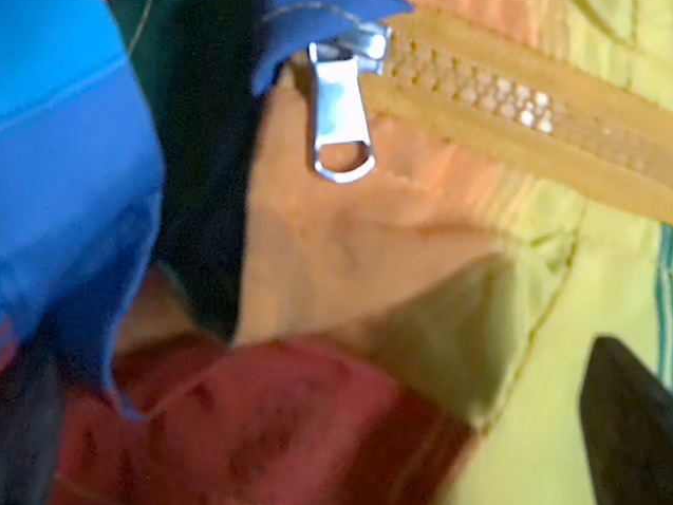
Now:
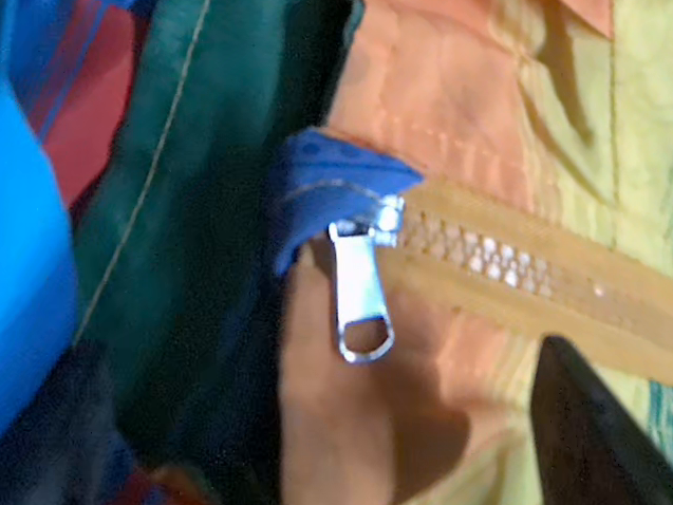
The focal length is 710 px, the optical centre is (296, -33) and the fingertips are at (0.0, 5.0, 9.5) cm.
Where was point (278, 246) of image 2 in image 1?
[254, 66]
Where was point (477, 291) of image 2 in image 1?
[470, 123]
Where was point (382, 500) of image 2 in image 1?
[353, 306]
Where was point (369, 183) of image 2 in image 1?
[349, 6]
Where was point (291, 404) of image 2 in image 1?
[258, 212]
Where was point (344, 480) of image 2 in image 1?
[312, 284]
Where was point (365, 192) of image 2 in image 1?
[345, 15]
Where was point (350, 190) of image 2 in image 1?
[329, 12]
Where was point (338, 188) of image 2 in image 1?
[316, 10]
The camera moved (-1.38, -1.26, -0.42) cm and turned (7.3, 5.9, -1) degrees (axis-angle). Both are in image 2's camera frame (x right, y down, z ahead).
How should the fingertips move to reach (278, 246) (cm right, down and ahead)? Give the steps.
Same point in image 1: (254, 66)
Lens distortion: small
Corrected for the turn = (254, 66) rotated by (-7.3, -5.9, 1) degrees = (175, 161)
Parallax in x = 175 − 278 = -103 px
Pixels from centre = 175 − 296 = -121 px
Depth = (focal length × move right − pixels from centre × move ahead) ÷ parallax = (710 × (-1.38) − (-121) × (-0.42)) ÷ (-103) = (-979.8 − 50.82) ÷ (-103) = -1030.62 ÷ (-103) = 10.0 cm
Right of the camera ≈ -0.3 cm
Down from the camera ≈ 3.7 cm
Offset = (right, down, depth) − fingertips = (-0.3, 3.7, 10.0) − (0.0, 5.0, 9.5) = (-0.3, -1.3, 0.5) cm
Is that point where the fingertips would close? maybe
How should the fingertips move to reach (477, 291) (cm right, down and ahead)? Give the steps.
Same point in image 1: (470, 123)
Lens distortion: small
Corrected for the turn = (470, 123) rotated by (-7.3, -5.9, 1) degrees = (395, 219)
Parallax in x = 395 − 477 = -82 px
Pixels from centre = 395 − 296 = 99 px
Depth = (focal length × move right − pixels from centre × move ahead) ÷ parallax = (710 × (-1.38) − 99 × (-0.42)) ÷ (-82) = (-979.8 − (-41.58)) ÷ (-82) = -938.22 ÷ (-82) = 11.4 cm
Right of the camera ≈ 2.9 cm
Down from the camera ≈ 4.9 cm
Offset = (right, down, depth) − fingertips = (2.9, 4.9, 11.4) − (0.0, 5.0, 9.5) = (2.9, -0.1, 1.9) cm
Is that point where the fingertips would close? no
